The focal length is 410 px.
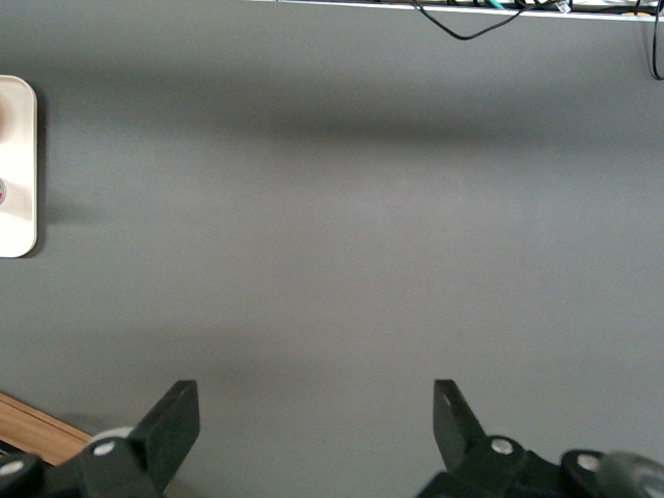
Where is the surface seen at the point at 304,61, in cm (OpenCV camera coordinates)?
(-4.8, -26.3, 58.8)

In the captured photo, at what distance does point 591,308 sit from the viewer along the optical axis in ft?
2.090

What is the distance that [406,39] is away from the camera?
0.591m

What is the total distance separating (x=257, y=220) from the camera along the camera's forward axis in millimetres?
604

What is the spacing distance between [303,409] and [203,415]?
6.08 inches

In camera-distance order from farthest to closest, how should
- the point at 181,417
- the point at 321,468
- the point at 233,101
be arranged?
the point at 321,468
the point at 233,101
the point at 181,417

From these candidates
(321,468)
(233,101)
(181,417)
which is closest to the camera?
(181,417)

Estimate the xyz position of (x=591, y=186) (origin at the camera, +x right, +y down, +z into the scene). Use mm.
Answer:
(378, -89, 619)

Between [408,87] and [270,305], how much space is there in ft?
1.241

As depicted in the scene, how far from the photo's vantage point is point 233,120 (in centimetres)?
59.0

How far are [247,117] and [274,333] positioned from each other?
1.047 ft

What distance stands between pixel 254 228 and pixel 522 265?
40.5cm

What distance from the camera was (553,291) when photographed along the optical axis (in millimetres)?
630

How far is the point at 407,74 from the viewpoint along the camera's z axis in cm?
59.5

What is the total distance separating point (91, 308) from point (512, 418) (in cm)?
66.1

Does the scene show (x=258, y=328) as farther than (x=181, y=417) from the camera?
Yes

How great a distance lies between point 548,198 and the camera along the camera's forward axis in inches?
24.27

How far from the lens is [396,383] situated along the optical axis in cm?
63.5

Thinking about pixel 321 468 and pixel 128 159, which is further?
pixel 321 468

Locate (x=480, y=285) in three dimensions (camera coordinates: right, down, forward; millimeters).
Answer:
(216, 61, 625)

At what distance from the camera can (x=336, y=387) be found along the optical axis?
2.069ft

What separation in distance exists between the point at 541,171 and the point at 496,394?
0.348 m
